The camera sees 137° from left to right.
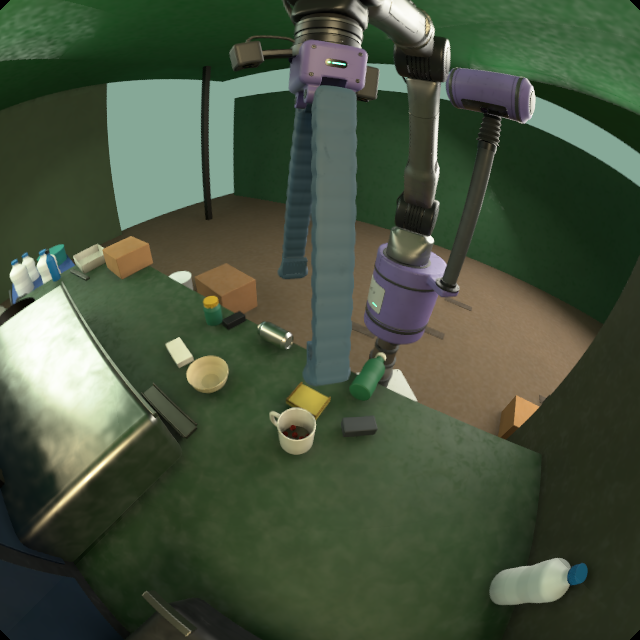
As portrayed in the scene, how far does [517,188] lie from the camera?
308.8 cm

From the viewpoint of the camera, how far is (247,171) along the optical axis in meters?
5.631

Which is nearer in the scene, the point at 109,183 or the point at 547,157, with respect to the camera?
the point at 547,157

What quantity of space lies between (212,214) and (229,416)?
5.168 meters

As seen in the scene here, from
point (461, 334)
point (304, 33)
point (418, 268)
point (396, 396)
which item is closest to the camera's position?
point (304, 33)

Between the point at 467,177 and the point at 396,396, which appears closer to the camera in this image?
the point at 396,396

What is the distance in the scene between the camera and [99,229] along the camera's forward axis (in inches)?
139.34

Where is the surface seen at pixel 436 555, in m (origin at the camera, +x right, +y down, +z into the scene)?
(0.266, 0.537, 0.403)

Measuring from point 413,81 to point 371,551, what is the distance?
1.061 meters

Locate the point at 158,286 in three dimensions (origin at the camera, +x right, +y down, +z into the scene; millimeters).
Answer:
(-793, -164, 1147)

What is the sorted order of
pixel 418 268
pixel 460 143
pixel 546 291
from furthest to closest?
pixel 546 291 > pixel 460 143 > pixel 418 268

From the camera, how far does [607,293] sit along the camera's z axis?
2.779m

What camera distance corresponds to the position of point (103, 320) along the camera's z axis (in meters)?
0.917

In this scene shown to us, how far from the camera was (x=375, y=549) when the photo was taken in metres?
0.428

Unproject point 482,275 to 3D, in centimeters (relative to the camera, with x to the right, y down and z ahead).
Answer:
(255.3, -69.9, 364.7)

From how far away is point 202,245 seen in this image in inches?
141.69

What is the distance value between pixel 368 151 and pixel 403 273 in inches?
170.04

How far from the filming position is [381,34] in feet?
5.426

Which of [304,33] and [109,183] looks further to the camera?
[109,183]

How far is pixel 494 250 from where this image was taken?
383.5 centimetres

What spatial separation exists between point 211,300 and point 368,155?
4506 millimetres

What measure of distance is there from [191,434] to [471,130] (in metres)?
4.893

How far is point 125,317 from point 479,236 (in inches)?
189.89
